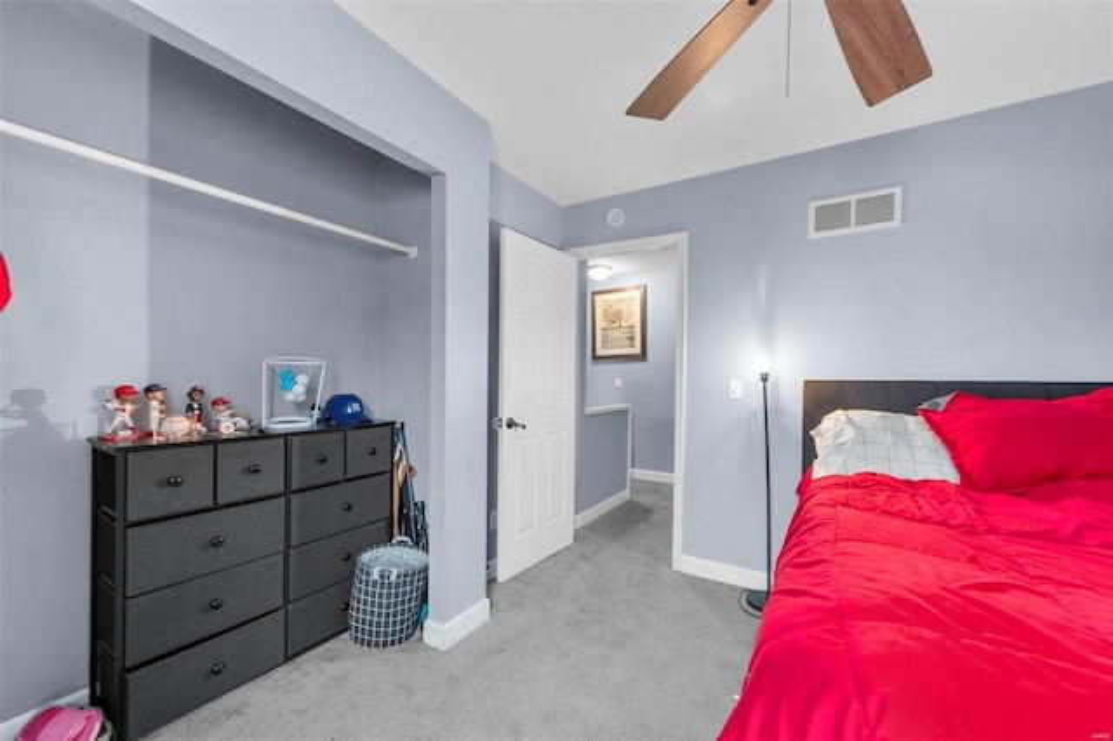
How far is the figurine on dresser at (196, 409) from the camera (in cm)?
187.4
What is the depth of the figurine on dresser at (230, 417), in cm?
194.0
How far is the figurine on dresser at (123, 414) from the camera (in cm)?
167.2
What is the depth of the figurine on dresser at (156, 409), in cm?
172.9
